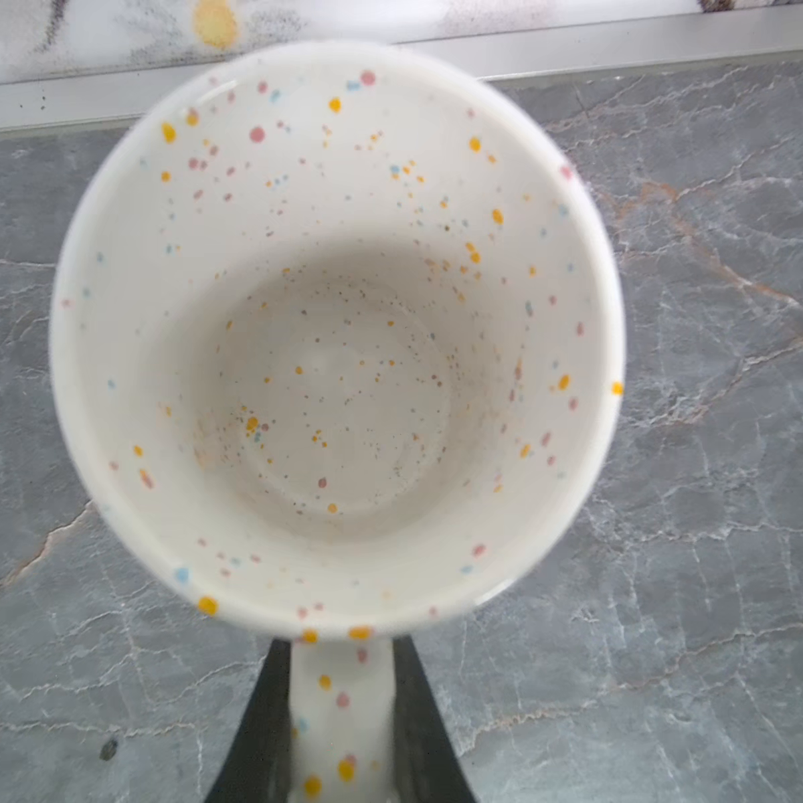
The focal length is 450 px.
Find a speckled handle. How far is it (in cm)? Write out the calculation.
Pixel: (348, 737)
Edges: (292, 721), (393, 721)
Size in the image = 393 − 292 = 101 px
Physical size ≈ 1.6 cm
Distance from the camera = focal length × physical size / size in the image = 450 × 1.6 / 101 = 7.1 cm
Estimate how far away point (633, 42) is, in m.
0.184
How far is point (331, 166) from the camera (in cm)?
8.1
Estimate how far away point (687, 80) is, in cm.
17.7
